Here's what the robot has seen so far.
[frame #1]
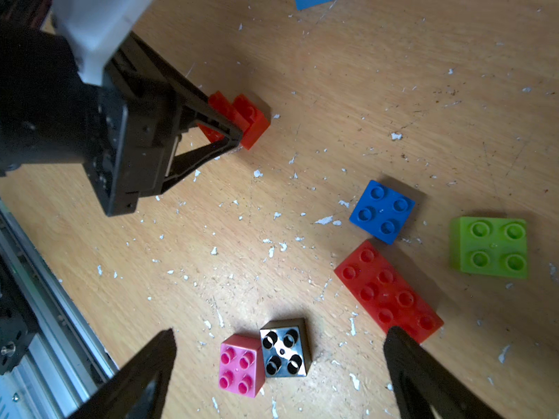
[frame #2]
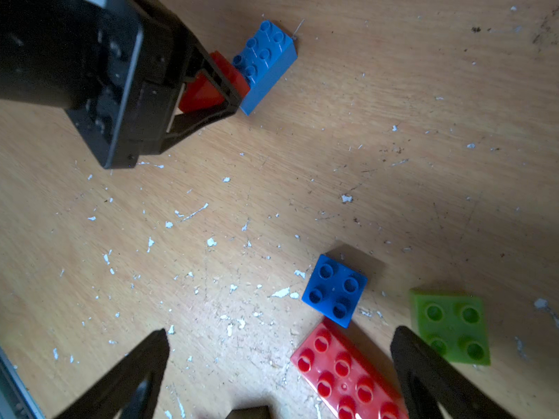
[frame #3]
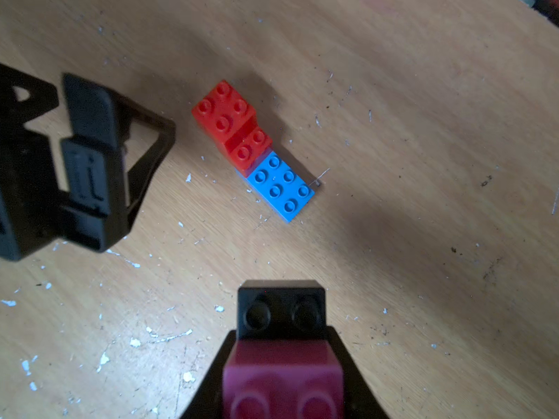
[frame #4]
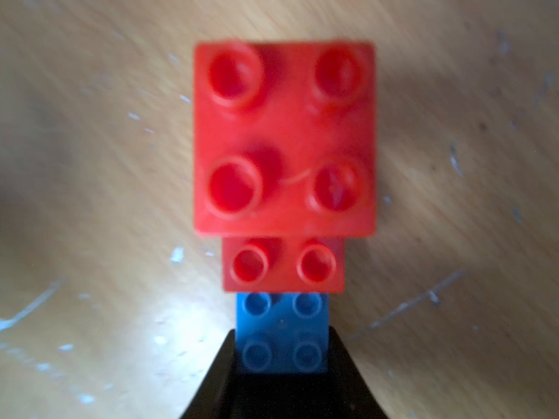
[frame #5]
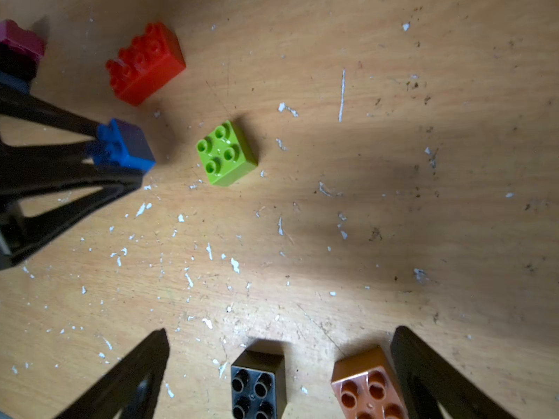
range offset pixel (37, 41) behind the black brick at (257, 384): 4.6 in.
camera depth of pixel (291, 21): 6.6 in.
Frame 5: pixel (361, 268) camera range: 5.8 in.
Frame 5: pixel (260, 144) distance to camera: 6.8 in.
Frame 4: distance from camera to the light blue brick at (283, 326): 3.0 in.
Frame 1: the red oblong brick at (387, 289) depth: 6.1 in.
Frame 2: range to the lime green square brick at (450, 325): 5.1 in.
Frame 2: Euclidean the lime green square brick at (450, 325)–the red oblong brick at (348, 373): 2.4 in.
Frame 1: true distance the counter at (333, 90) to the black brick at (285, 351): 7.8 in.
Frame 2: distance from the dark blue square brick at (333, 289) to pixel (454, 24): 7.5 in.
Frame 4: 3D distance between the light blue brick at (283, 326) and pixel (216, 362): 1.0 in.
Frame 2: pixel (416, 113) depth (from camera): 6.6 in.
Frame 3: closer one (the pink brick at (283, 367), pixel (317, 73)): The pink brick at (283, 367).
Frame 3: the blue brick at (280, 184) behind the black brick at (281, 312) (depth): 4.1 in.
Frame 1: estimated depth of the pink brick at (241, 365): 6.9 in.
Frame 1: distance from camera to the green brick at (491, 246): 5.6 in.
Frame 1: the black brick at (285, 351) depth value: 6.7 in.
